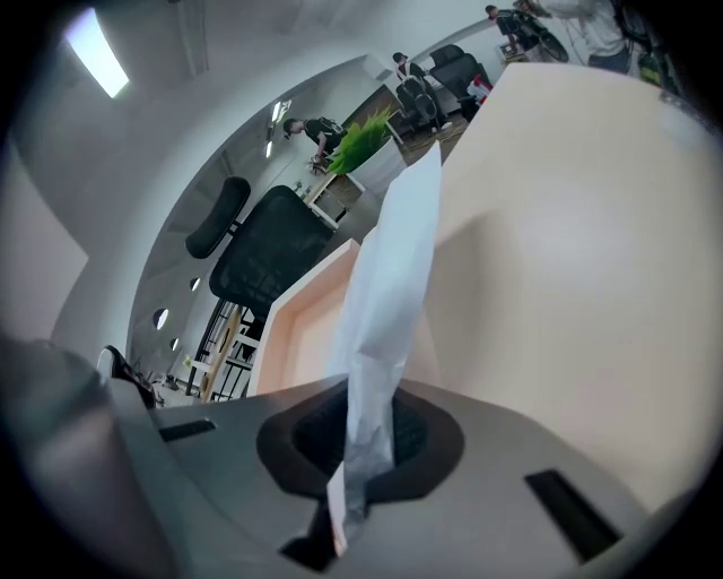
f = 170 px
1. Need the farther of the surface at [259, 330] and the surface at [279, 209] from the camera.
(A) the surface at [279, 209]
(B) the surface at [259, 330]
B
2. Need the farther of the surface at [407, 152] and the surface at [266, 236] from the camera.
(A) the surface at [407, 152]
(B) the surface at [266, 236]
A
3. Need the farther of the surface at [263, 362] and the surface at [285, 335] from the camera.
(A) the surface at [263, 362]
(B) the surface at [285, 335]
B
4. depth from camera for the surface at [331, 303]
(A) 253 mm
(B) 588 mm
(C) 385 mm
A
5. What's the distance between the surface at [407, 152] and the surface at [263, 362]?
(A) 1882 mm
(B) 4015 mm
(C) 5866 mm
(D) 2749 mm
B
